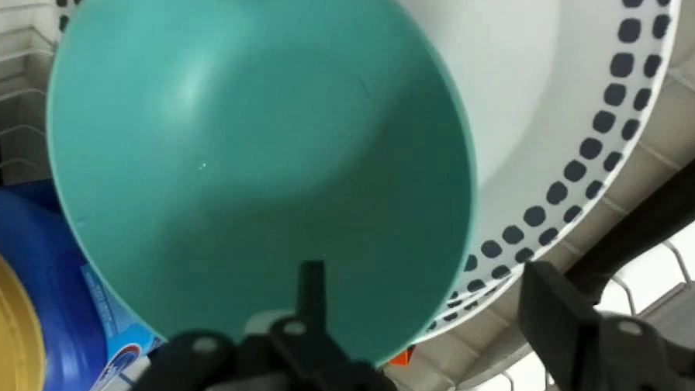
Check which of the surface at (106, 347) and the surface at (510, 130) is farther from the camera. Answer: the surface at (106, 347)
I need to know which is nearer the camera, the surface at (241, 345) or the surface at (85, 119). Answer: the surface at (241, 345)
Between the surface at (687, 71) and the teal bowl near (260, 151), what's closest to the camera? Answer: the teal bowl near (260, 151)
